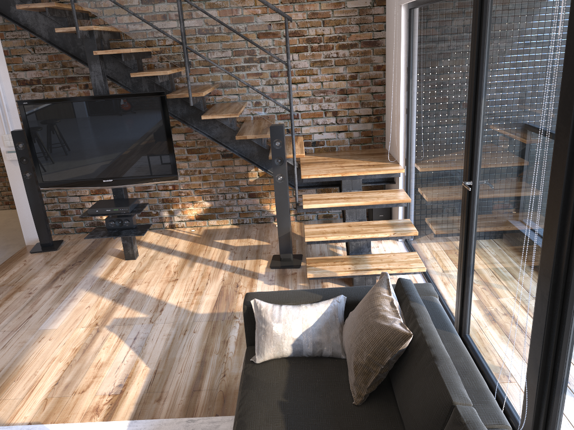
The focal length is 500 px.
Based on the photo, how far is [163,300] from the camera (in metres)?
3.85

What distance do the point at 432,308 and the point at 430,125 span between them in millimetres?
1686

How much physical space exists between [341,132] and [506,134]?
2.78 metres

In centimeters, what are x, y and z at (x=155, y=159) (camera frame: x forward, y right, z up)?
(417, -110, 53)

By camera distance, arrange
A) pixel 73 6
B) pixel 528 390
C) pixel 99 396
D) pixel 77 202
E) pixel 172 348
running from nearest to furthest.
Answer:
pixel 528 390 → pixel 99 396 → pixel 172 348 → pixel 73 6 → pixel 77 202

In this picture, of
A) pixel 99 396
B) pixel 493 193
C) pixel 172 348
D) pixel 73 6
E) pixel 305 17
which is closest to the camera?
pixel 493 193

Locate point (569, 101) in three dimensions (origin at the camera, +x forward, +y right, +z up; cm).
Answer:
(168, 95, 41)

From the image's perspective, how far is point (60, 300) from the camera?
13.0 ft

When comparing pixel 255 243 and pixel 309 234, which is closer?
pixel 309 234

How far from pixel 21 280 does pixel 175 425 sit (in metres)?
2.60

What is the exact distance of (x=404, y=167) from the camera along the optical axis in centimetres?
442

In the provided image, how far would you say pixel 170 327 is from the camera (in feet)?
11.4

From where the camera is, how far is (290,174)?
470cm

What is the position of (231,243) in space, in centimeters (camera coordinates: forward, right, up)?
(486, -54, -21)

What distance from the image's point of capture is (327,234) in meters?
3.93

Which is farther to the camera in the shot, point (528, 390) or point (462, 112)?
point (462, 112)

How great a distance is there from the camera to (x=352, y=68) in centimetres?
481

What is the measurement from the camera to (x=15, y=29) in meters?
4.72

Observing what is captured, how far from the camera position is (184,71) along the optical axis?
15.8 feet

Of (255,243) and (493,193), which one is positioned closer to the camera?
(493,193)

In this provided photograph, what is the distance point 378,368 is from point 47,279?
338 centimetres

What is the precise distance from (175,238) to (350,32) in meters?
2.65

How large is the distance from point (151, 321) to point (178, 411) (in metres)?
1.04
